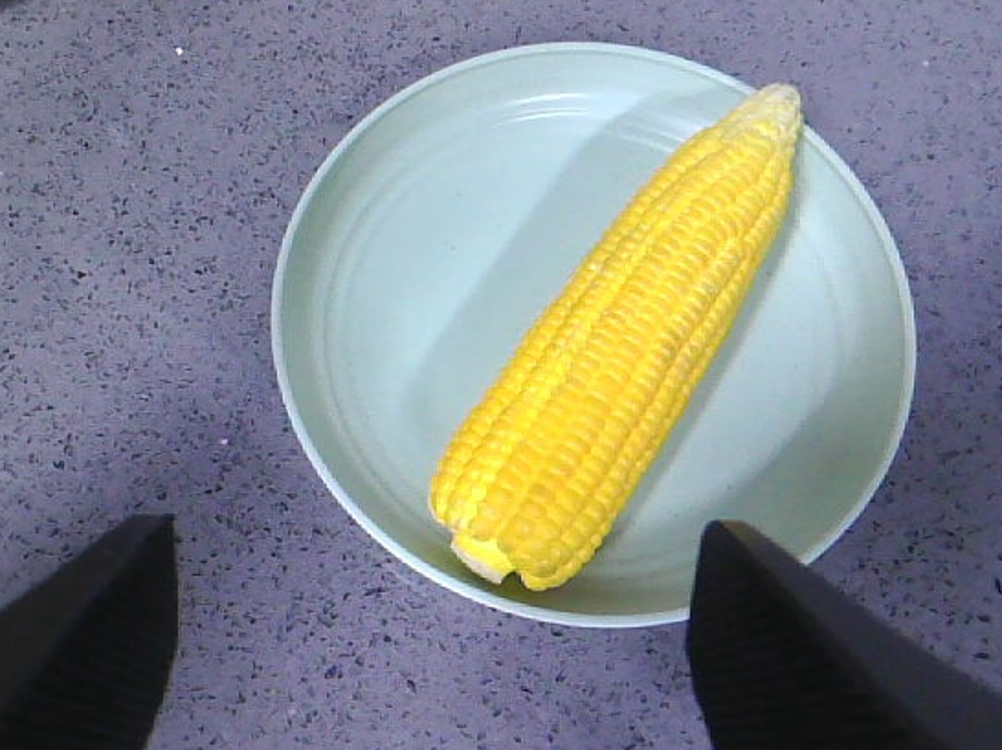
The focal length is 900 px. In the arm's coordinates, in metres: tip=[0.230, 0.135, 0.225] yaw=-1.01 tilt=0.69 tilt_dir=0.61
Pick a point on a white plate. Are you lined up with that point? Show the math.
White plate: pixel (448, 217)
Spot straight below the gripper: (453, 619)
Gap right in the image: about -0.003 m
Gap up in the image: about 0.136 m
Image right, in the arm's axes = (cos(yaw), sin(yaw)) = (cos(-1.01), sin(-1.01)) = (0.532, -0.847)
Image up, in the arm's axes = (-sin(yaw), cos(yaw)) = (0.847, 0.532)
Move = gap right * image right + gap up * image up = -0.003 * (0.532, -0.847) + 0.136 * (0.847, 0.532) = (0.114, 0.075) m
Goal = tip + move = (0.230, 0.135) + (0.114, 0.075) = (0.344, 0.210) m
Distance to move = sqrt(0.114^2 + 0.075^2) = 0.136 m
Lined up (within 0.02 m)? 0.136 >= 0.02, so no
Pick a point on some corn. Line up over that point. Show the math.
Corn: pixel (549, 455)
Spot straight below the gripper: (453, 619)
Gap right in the image: about 0.026 m
Gap up in the image: about 0.041 m
Image right, in the arm's axes = (cos(yaw), sin(yaw)) = (cos(-1.01), sin(-1.01)) = (0.532, -0.847)
Image up, in the arm's axes = (-sin(yaw), cos(yaw)) = (0.847, 0.532)
Move = gap right * image right + gap up * image up = 0.026 * (0.532, -0.847) + 0.041 * (0.847, 0.532) = (0.049, 0.000) m
Goal = tip + move = (0.230, 0.135) + (0.049, 0.000) = (0.279, 0.135) m
Distance to move = sqrt(0.049^2 + 0.000^2) = 0.049 m
Lined up already (within 0.02 m)? 0.049 >= 0.02, so no
